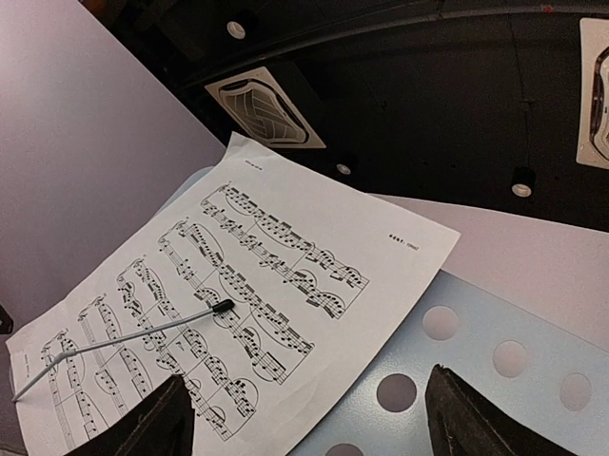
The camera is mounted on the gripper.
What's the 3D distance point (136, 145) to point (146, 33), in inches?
around 120.1 in

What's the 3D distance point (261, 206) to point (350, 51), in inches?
around 87.4 in

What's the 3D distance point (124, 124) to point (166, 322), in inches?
around 22.9 in

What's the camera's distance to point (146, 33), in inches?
around 106.1 in

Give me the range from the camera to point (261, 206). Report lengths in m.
around 0.235 m

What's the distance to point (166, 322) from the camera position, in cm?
around 19.5 cm

